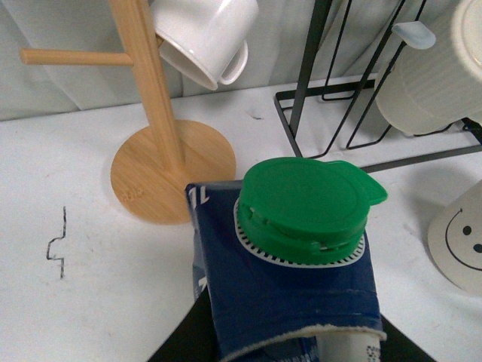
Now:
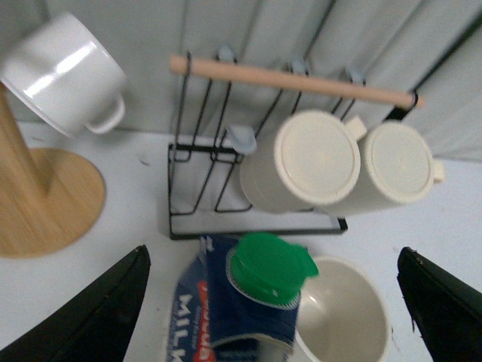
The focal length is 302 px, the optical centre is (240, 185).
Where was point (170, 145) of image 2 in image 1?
[278, 95]
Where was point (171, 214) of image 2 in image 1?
hidden
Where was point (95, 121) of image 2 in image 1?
[224, 72]
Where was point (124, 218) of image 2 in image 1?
hidden
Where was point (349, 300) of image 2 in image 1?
out of view
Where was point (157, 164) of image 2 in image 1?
[269, 116]
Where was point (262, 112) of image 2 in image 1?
[374, 33]
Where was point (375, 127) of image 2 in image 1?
out of view
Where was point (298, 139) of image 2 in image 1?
[479, 21]
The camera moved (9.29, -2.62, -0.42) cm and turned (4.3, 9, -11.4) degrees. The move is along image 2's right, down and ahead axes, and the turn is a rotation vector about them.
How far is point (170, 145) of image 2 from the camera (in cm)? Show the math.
In image 1: (278, 95)
Lens distortion: small
Corrected for the turn = (278, 95) rotated by (-4.3, -9, 11.4) degrees = (245, 124)
Disparity in x = 245 - 170 = 75 px
Pixels from centre = 245 - 240 = 5 px
Depth = (focal length * move right - pixels from centre * move ahead) / disparity = (302 * 9.29 - 5 * (-0.42)) / 75 = (2805.58 - (-2.1)) / 75 = 2807.68 / 75 = 37.4 cm
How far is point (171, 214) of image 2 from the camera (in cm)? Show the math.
In image 1: hidden, so can't triangulate
Estimated depth: about 33.3 cm
